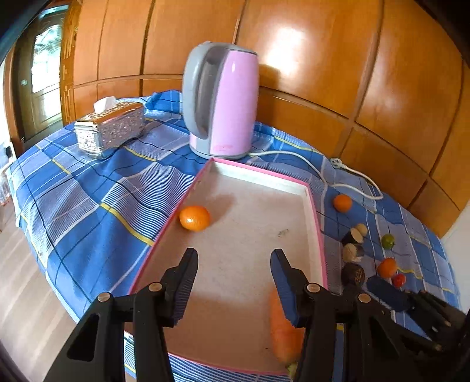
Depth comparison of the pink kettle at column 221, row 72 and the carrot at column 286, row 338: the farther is the pink kettle.
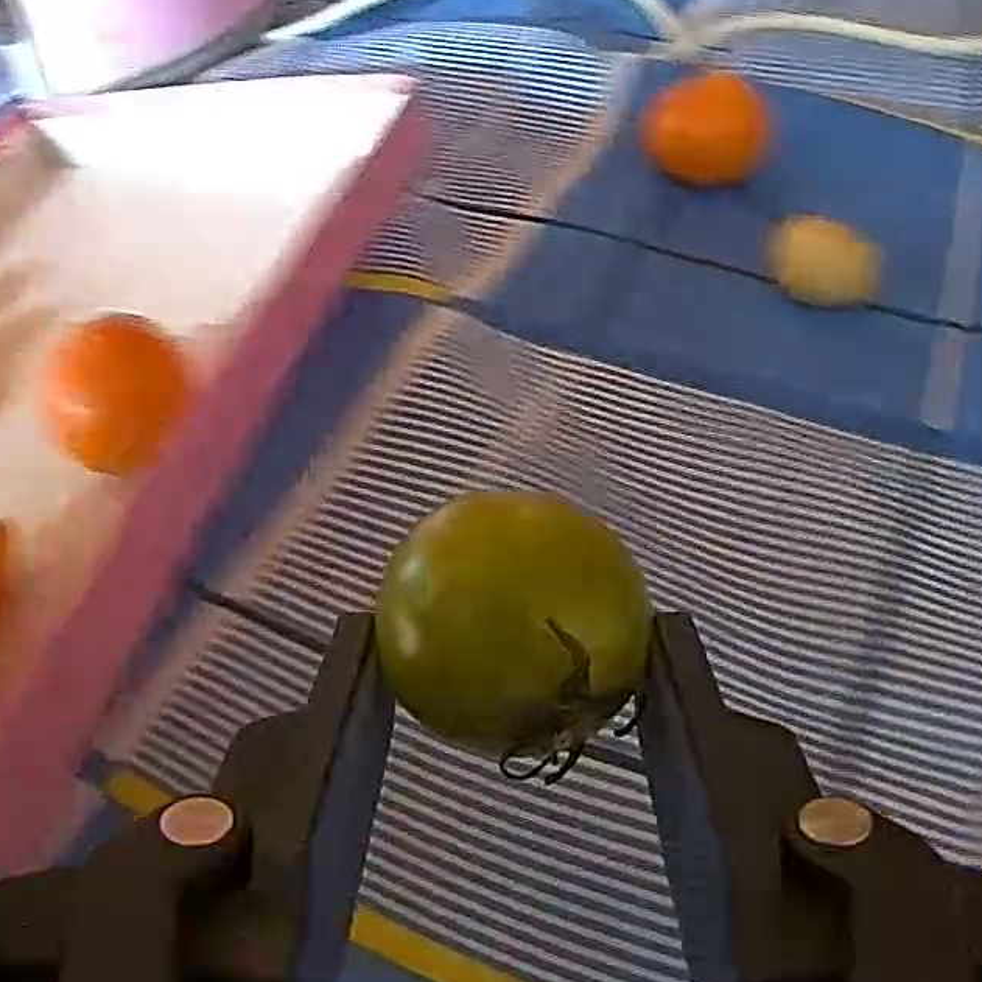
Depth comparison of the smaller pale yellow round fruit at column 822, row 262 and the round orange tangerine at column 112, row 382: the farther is the smaller pale yellow round fruit.
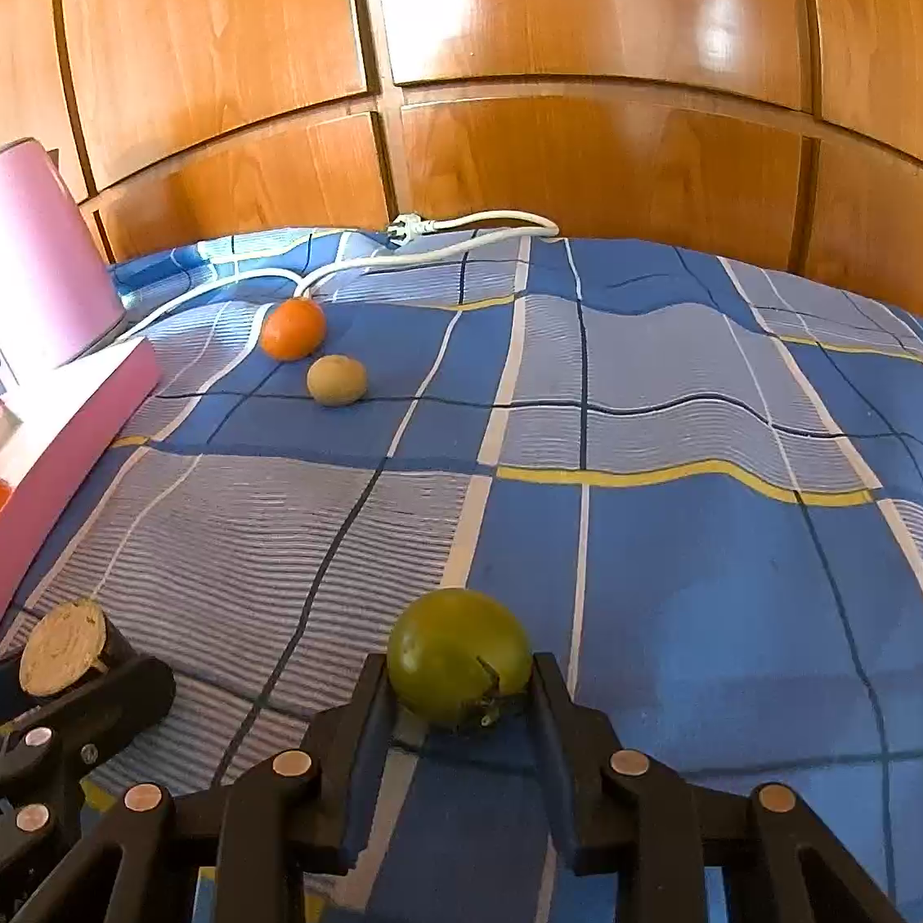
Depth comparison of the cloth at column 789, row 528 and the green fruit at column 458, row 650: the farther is the cloth.
